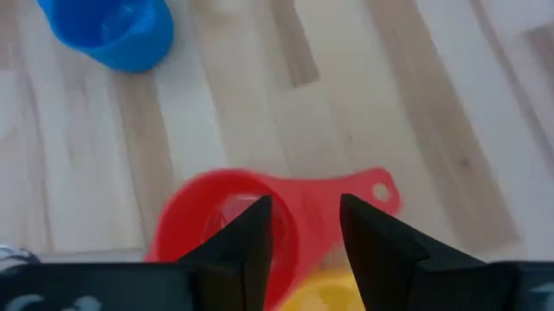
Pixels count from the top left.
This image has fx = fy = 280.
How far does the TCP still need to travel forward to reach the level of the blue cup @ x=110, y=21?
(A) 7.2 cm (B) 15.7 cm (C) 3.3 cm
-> B
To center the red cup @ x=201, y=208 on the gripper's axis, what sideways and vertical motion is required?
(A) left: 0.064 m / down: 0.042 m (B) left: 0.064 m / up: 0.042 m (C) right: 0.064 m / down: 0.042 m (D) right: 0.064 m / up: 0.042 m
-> A
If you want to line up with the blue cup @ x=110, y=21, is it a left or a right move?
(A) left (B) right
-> A
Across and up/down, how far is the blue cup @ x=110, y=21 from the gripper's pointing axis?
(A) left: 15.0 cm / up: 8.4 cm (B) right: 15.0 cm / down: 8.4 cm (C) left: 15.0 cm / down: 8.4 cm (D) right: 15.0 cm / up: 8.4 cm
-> A
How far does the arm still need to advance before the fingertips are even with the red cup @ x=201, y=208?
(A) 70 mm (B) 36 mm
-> A
